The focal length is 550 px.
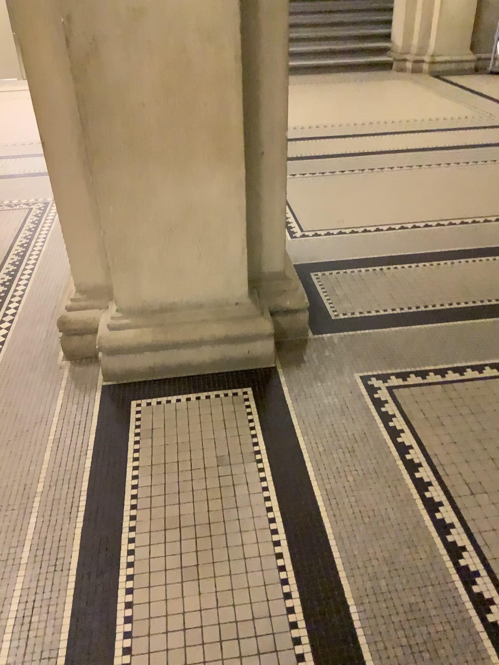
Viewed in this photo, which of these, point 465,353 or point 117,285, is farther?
point 465,353

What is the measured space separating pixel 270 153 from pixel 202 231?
0.41 m

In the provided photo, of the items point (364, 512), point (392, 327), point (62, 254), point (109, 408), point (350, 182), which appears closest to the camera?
point (364, 512)

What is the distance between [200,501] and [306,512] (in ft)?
1.11

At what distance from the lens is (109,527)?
167cm

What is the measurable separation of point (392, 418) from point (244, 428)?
55cm

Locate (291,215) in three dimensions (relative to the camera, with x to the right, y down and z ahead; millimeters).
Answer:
(286, -734, 3689)

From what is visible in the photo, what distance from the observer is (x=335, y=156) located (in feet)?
15.8

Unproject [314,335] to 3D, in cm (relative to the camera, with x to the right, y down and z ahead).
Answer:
(30, 4, 252)

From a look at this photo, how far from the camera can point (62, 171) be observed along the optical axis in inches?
80.8

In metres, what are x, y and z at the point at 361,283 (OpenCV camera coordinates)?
(0.60, -0.22, 2.94)

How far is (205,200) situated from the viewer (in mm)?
2004

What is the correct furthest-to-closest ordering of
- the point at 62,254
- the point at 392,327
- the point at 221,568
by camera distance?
the point at 62,254, the point at 392,327, the point at 221,568

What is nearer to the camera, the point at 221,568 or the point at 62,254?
the point at 221,568

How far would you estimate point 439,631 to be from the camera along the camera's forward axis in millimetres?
1390

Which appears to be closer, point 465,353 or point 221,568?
point 221,568

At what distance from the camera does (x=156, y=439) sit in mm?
1990

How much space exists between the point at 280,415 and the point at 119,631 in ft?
3.01

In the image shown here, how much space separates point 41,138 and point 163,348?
2.98 feet

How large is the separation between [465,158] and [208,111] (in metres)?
3.59

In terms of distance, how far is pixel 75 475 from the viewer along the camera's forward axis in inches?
72.9

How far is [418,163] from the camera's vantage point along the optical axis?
15.2 ft

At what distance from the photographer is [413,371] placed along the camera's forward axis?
7.46 feet
